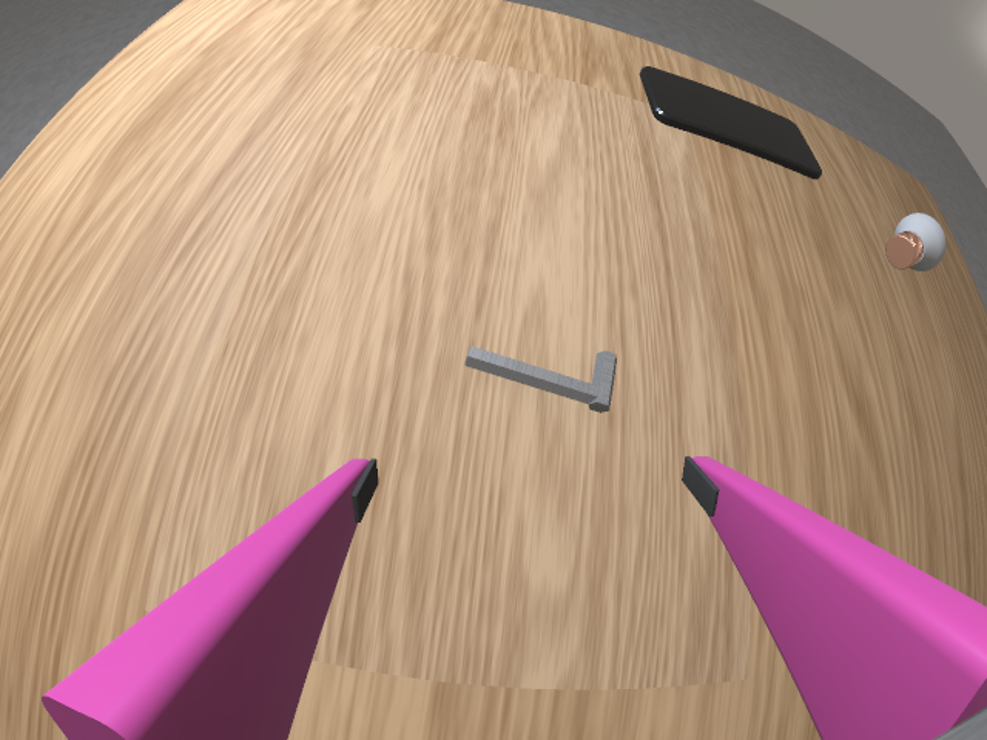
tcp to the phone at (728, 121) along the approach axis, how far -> about 0.230 m
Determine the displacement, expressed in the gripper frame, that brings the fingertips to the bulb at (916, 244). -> right by 0.292 m, up by 0.078 m, forward by 0.161 m
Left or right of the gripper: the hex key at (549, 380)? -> right
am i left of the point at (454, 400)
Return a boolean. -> false
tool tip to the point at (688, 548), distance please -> about 0.094 m
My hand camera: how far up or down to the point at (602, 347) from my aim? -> up by 0.013 m
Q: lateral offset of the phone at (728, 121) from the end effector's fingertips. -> right by 0.162 m
